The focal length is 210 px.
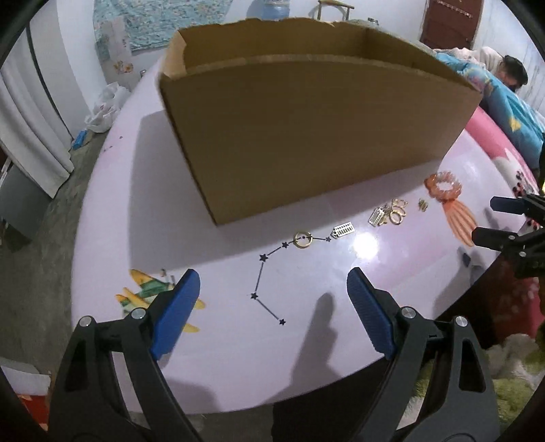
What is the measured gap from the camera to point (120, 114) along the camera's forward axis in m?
0.246

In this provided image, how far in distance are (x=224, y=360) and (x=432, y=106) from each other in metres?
0.228

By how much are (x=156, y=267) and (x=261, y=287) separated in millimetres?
79

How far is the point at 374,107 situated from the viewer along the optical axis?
0.319 feet

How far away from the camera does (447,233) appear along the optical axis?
15.2 centimetres

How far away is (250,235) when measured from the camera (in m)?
0.149

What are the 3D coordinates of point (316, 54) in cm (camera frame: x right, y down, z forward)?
(6.4, -24.6, 24.3)

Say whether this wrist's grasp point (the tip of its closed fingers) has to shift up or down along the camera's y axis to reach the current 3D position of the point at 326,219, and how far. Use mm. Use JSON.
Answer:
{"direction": "up", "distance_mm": 33}

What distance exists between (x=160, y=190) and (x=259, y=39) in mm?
227

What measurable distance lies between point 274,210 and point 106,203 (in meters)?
0.167

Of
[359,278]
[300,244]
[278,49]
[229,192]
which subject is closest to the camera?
[359,278]

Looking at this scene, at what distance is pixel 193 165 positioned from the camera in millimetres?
95

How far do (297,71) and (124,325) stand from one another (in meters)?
0.120

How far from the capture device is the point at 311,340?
113mm

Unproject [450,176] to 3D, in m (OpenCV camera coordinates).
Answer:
(0.218, -0.049, 0.187)

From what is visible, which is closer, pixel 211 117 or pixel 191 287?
pixel 211 117

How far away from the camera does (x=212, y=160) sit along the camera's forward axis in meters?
0.097

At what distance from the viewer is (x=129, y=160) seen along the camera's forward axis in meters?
0.187

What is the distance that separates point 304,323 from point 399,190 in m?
0.148

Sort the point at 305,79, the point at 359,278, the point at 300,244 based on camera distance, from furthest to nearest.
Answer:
the point at 300,244 → the point at 359,278 → the point at 305,79

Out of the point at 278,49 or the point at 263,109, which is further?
the point at 278,49

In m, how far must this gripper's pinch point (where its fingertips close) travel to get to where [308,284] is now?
0.025

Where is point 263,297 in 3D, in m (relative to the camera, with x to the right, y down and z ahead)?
(-0.007, 0.052, 0.127)

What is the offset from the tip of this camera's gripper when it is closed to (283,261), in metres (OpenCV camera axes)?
(0.007, -0.004, 0.009)

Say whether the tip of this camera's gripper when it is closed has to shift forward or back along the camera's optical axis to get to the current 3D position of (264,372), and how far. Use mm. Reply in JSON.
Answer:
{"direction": "back", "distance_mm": 28}

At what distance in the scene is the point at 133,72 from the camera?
1132 mm

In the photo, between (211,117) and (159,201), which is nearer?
(211,117)
